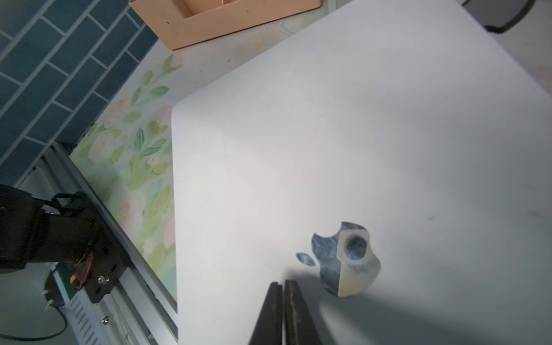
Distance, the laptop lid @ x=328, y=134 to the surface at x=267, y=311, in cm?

9.2 cm.

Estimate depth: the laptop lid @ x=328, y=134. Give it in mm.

119 mm.

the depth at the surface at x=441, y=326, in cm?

7.9 cm.

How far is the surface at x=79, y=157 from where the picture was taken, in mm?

426 mm.

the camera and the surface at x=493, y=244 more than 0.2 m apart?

No.

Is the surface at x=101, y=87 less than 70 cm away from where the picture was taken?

Yes.

